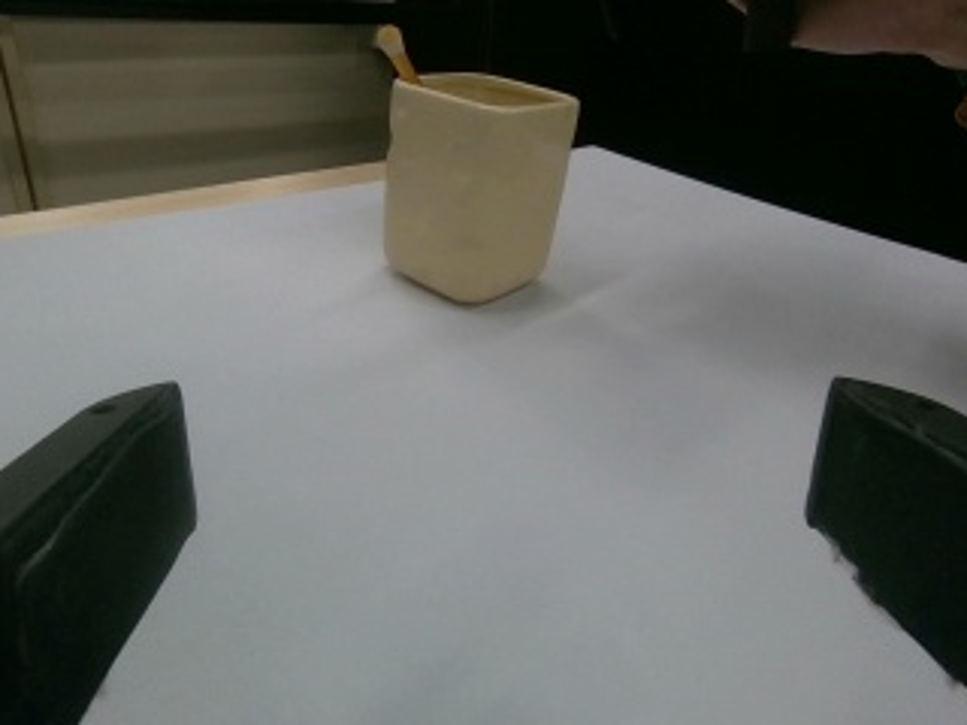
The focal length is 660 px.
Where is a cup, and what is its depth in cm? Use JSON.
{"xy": [481, 182], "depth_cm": 33.1}
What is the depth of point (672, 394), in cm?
32.0
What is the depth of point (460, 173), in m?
0.333
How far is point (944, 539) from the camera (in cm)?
7.2
